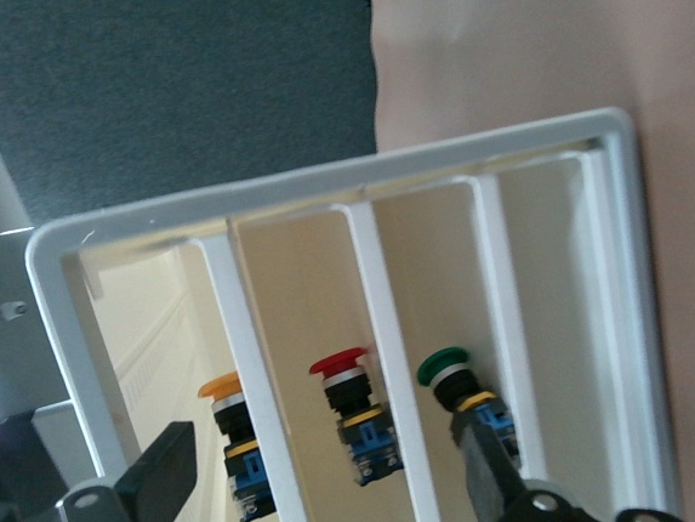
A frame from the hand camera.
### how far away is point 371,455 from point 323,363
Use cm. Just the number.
6.1

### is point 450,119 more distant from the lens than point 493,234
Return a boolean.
True

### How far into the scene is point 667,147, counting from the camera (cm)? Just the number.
23.2

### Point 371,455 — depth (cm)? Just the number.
27.1

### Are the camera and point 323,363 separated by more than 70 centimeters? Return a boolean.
False

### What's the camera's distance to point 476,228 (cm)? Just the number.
25.0

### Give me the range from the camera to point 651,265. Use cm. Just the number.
25.6

